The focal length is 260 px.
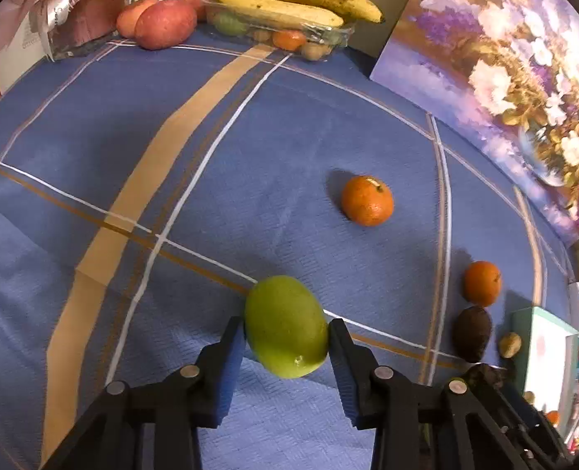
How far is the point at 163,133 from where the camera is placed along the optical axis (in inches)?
6.33

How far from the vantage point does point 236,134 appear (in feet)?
0.571

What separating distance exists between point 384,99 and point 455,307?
234 mm

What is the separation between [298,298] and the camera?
0.111m

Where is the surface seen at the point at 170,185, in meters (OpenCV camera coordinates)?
(-0.075, -0.033, 0.147)

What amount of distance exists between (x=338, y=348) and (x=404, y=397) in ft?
0.125

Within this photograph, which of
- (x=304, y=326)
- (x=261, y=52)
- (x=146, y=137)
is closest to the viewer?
(x=304, y=326)

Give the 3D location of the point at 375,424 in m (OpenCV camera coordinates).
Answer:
(0.027, 0.058, 0.059)

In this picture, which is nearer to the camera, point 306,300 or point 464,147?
point 306,300

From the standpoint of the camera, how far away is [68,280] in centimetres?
10.7

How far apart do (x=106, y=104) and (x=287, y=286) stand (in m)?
0.224

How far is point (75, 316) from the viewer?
101mm

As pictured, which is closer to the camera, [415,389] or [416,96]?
[415,389]

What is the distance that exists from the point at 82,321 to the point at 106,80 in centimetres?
23.7

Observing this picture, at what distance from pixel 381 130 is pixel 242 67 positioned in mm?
153

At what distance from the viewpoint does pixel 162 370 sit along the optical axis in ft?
0.347

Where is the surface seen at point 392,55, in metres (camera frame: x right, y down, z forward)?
(0.127, -0.224, 0.236)

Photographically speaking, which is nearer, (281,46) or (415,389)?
(415,389)

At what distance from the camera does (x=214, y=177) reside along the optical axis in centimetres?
15.6

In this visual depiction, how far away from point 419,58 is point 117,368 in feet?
1.328

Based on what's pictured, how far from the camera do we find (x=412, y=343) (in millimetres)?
146

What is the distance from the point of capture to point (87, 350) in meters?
0.096

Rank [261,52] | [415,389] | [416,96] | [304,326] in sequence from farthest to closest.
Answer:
1. [416,96]
2. [261,52]
3. [304,326]
4. [415,389]
